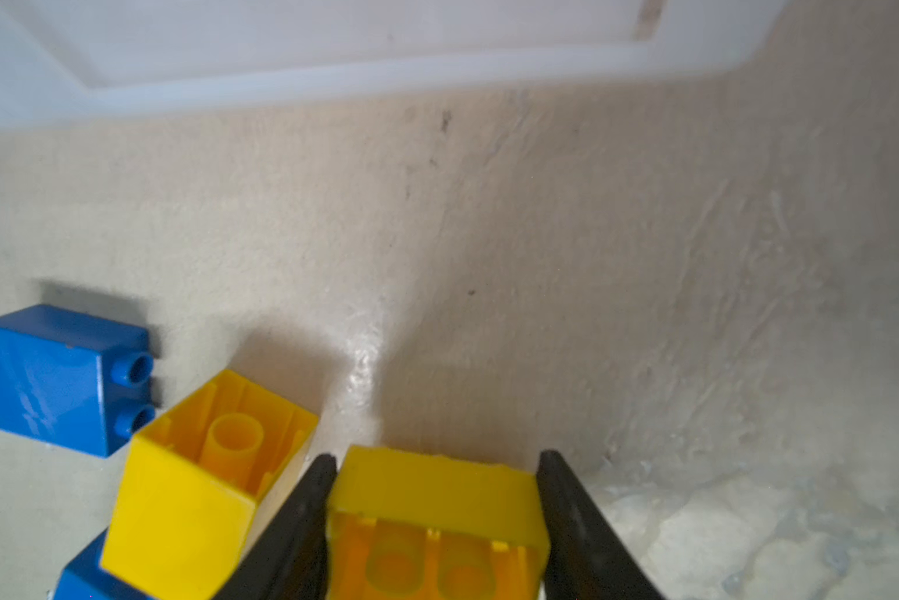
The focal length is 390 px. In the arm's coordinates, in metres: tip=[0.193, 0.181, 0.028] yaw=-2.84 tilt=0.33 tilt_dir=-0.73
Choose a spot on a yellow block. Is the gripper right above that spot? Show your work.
Yellow block: at (436, 532)
Going straight down, the gripper lands at: (433, 480)
Error right in the image ≈ 0.004 m
Error up in the image ≈ 0.002 m
Image right, in the arm's axes = (cos(yaw), sin(yaw)) = (cos(-2.84), sin(-2.84)) = (-0.955, -0.297)
Image up, in the arm's axes = (-sin(yaw), cos(yaw)) = (0.297, -0.955)
Move = error right × image right + error up × image up = 0.004 × (-0.955, -0.297) + 0.002 × (0.297, -0.955) = (-0.003, -0.003) m
New position = tip + move = (0.193, 0.181) + (-0.003, -0.003) = (0.190, 0.178) m
Length of the move = √((-0.003)² + (-0.003)²) = 0.004 m
Lined up (within 0.02 m)? 0.004 < 0.02, so yes
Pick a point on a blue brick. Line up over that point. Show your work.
Blue brick: at (95, 585)
Going straight down, the gripper lands at: (433, 480)
Error right in the image ≈ -0.087 m
Error up in the image ≈ -0.031 m
Image right, in the arm's axes = (cos(yaw), sin(yaw)) = (cos(-2.84), sin(-2.84)) = (-0.955, -0.297)
Image up, in the arm's axes = (-sin(yaw), cos(yaw)) = (0.297, -0.955)
Move = error right × image right + error up × image up = -0.087 × (-0.955, -0.297) + (-0.031) × (0.297, -0.955) = (0.074, 0.055) m
New position = tip + move = (0.193, 0.181) + (0.074, 0.055) = (0.267, 0.236) m
Length of the move = √(0.074² + 0.055²) = 0.092 m
Lined up before the move (within 0.02 m)? 0.092 ≥ 0.02, so no
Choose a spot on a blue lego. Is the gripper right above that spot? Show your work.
Blue lego: at (68, 365)
Going straight down, the gripper lands at: (433, 480)
Error right in the image ≈ -0.103 m
Error up in the image ≈ 0.020 m
Image right, in the arm's axes = (cos(yaw), sin(yaw)) = (cos(-2.84), sin(-2.84)) = (-0.955, -0.297)
Image up, in the arm's axes = (-sin(yaw), cos(yaw)) = (0.297, -0.955)
Move = error right × image right + error up × image up = -0.103 × (-0.955, -0.297) + 0.020 × (0.297, -0.955) = (0.104, 0.011) m
New position = tip + move = (0.193, 0.181) + (0.104, 0.011) = (0.297, 0.192) m
Length of the move = √(0.104² + 0.011²) = 0.105 m
Lined up (within 0.02 m)? 0.105 ≥ 0.02, so no
